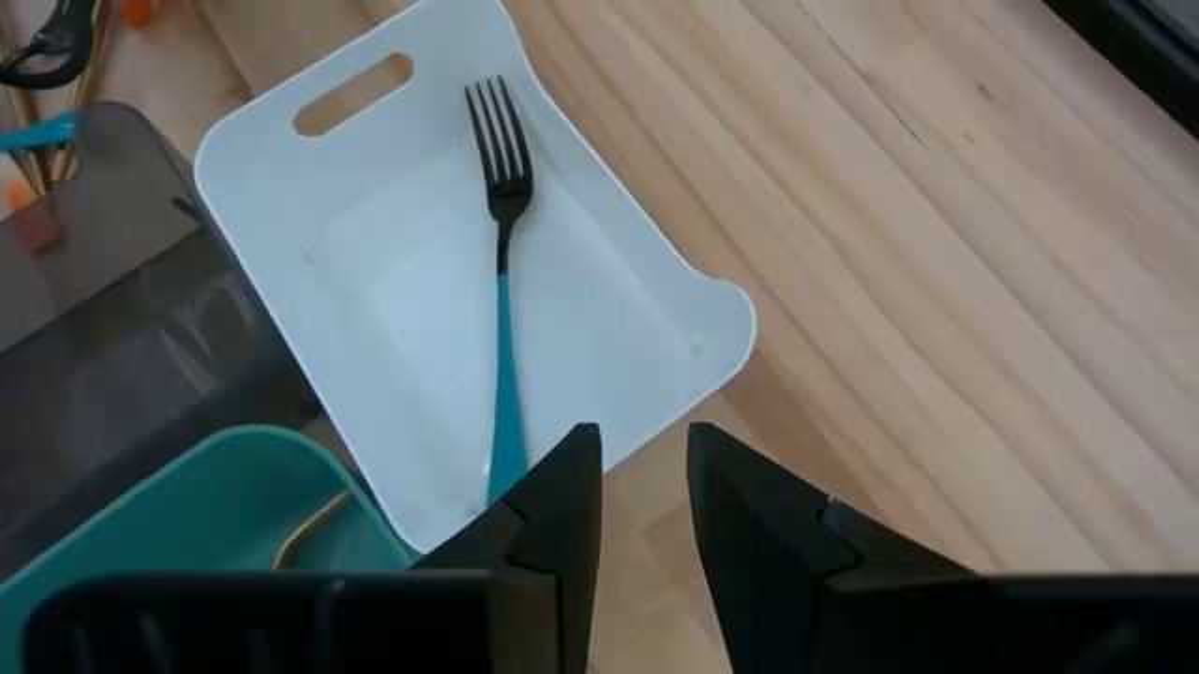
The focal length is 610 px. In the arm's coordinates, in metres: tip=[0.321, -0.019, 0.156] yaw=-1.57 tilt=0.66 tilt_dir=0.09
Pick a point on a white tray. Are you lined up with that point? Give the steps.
White tray: at (703, 321)
Spot straight below the gripper: (645, 496)
Gap right in the picture: about 0.026 m
Gap up in the picture: about 0.071 m
Picture right, in the arm's axes = (cos(yaw), sin(yaw)) = (cos(-1.57), sin(-1.57)) = (0.001, -1.000)
Picture up, in the arm's axes = (-sin(yaw), cos(yaw)) = (1.000, 0.001)
Move = gap right * picture right + gap up * picture up = 0.026 * (0.001, -1.000) + 0.071 * (1.000, 0.001) = (0.071, -0.026) m
Goal = tip + move = (0.321, -0.019) + (0.071, -0.026) = (0.392, -0.045) m
Distance to move = sqrt(0.071^2 + (-0.026)^2) = 0.076 m
Lined up (within 0.02 m)? 0.076 >= 0.02, so no
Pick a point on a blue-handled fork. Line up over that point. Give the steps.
Blue-handled fork: at (501, 298)
Spot straight below the gripper: (645, 496)
Gap right in the picture: about -0.067 m
Gap up in the picture: about 0.090 m
Picture right, in the arm's axes = (cos(yaw), sin(yaw)) = (cos(-1.57), sin(-1.57)) = (0.001, -1.000)
Picture up, in the arm's axes = (-sin(yaw), cos(yaw)) = (1.000, 0.001)
Move = gap right * picture right + gap up * picture up = -0.067 * (0.001, -1.000) + 0.090 * (1.000, 0.001) = (0.090, 0.067) m
Goal = tip + move = (0.321, -0.019) + (0.090, 0.067) = (0.411, 0.048) m
Distance to move = sqrt(0.090^2 + 0.067^2) = 0.112 m
Lined up to begin with (within 0.02 m)? 0.112 >= 0.02, so no
